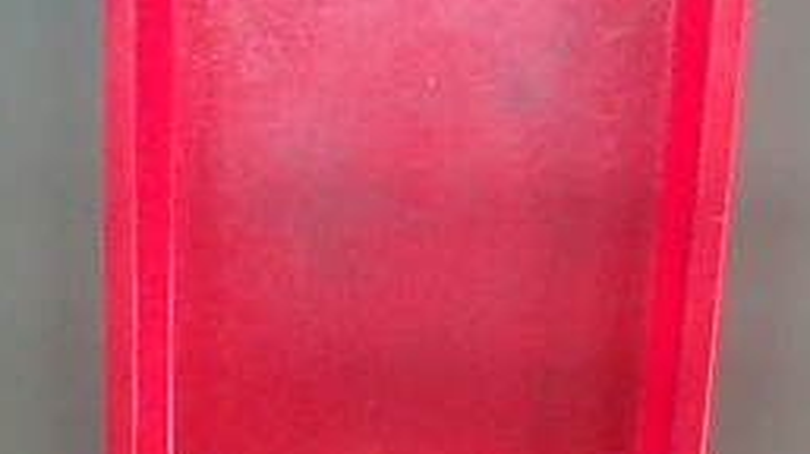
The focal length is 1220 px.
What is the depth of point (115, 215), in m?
0.525
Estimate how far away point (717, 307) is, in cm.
52.5
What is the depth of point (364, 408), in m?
0.563
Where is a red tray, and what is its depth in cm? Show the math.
Location: (423, 64)
Edges: (109, 188), (723, 218)
Size in pixels = √((723 − 109)² + (218 − 188)²) = 615 px
Actual size ≈ 26.2 cm
Distance from the camera = focal length × actual size / size in pixels = 1220 × 26.2 / 615 = 52.0 cm
